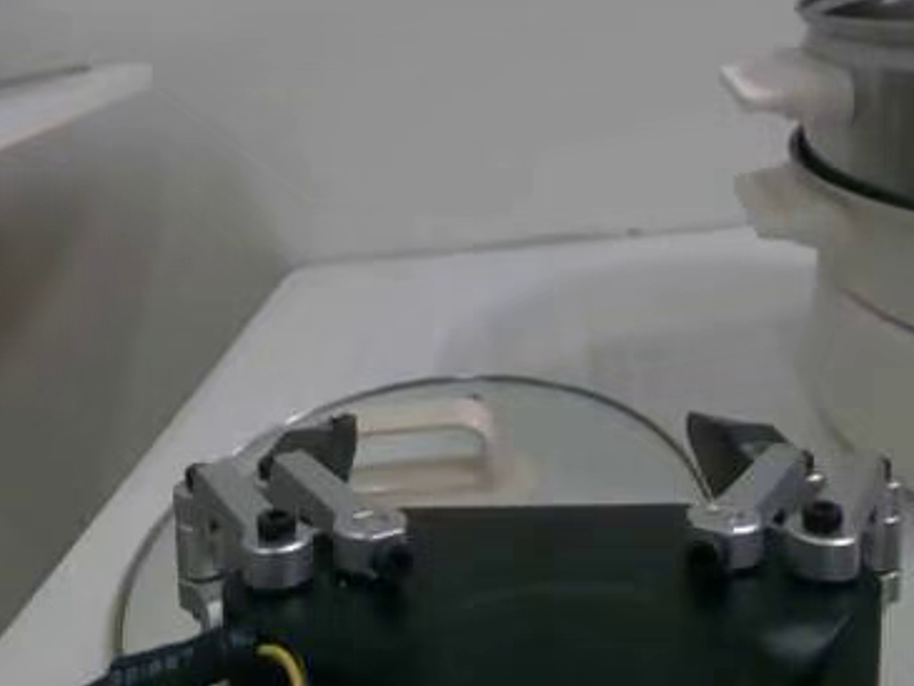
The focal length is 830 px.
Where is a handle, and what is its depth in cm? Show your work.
Position in the image: (787, 86)
Edges: (727, 86), (852, 86)
Size in pixels = 852 - 727 = 125 px
True size ≈ 5.3 cm
Distance = focal length · true size / size in pixels = 830 · 5.3 / 125 = 35.2 cm
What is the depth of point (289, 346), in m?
0.614
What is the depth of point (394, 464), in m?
0.391
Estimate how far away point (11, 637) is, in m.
0.375
